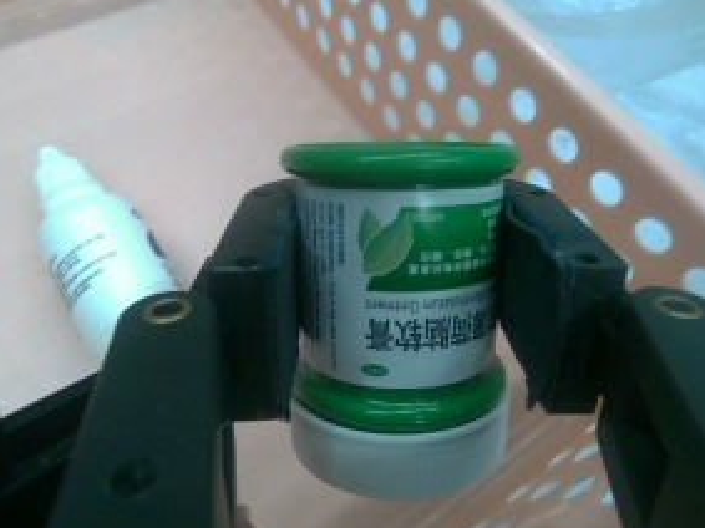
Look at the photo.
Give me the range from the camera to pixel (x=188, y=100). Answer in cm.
21.5 cm

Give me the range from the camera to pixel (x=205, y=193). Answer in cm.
19.7 cm

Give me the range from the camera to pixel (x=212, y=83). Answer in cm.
22.0 cm

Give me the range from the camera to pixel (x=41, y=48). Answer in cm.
22.2 cm

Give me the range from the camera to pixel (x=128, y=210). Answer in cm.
16.4 cm

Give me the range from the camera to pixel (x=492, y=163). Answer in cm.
7.6 cm

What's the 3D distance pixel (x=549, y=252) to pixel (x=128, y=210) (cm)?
13.2 cm

